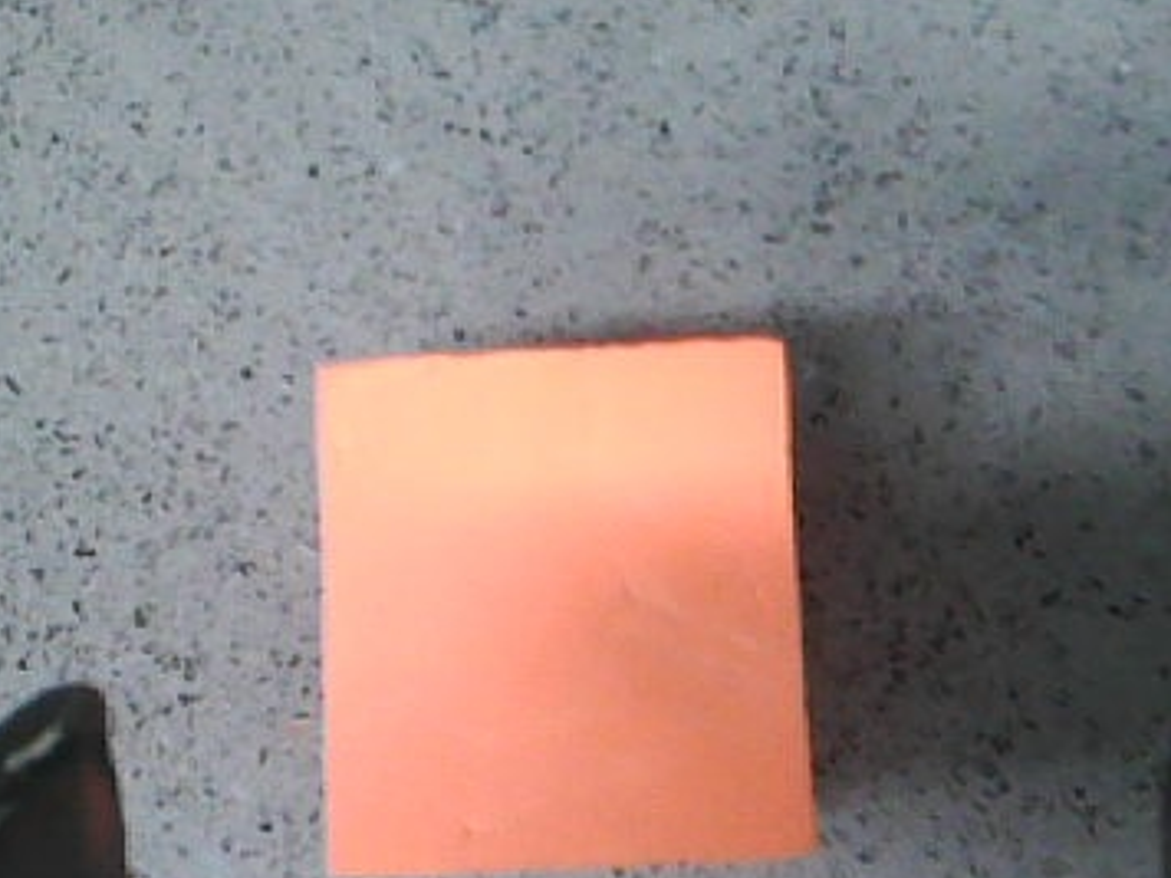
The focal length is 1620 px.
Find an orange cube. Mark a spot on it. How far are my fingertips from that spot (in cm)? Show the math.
Where the fingertips would meet: at (681, 797), depth ≈ 11.7 cm
Orange cube: at (560, 537), depth ≈ 20.0 cm
Ahead = object depth - fingertip depth = 20.0 - 11.7 = 8.3 cm
Right of the fingertips ≈ -1.3 cm
Down from the fingertips ≈ -0.9 cm
Straight-line distance = sqrt(ahead^2 + right^2 + down^2) = sqrt(8.3^2 + (-1.3)^2 + (-0.9)^2) = 8.4 cm
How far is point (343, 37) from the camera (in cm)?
28.2
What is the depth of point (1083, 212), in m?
0.27
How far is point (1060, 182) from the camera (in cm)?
27.3
